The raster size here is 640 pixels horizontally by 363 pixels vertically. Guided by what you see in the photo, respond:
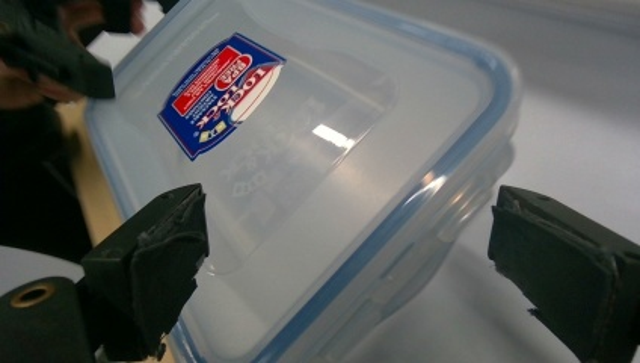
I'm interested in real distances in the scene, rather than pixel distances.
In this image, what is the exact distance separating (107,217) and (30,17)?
0.534 feet

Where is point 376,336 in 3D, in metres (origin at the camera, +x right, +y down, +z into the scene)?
(0.022, 0.060, 0.126)

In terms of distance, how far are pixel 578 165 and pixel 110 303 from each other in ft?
0.532

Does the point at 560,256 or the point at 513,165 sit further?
the point at 513,165

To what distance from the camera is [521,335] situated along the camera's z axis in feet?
0.383

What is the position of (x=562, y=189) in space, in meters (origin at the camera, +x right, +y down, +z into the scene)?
(0.097, 0.003, 0.130)

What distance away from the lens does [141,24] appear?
0.770 ft

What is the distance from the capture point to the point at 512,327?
0.389 ft

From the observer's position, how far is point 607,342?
0.058 m

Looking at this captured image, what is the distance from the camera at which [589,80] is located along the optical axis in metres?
0.143

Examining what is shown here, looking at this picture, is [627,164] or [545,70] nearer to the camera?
[627,164]

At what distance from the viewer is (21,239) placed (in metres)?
0.374

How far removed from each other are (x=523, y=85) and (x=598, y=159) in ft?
0.150

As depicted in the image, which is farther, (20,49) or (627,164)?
(20,49)

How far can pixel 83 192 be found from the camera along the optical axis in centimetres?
31.7

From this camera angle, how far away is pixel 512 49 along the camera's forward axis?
0.165m

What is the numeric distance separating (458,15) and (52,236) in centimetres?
47.9
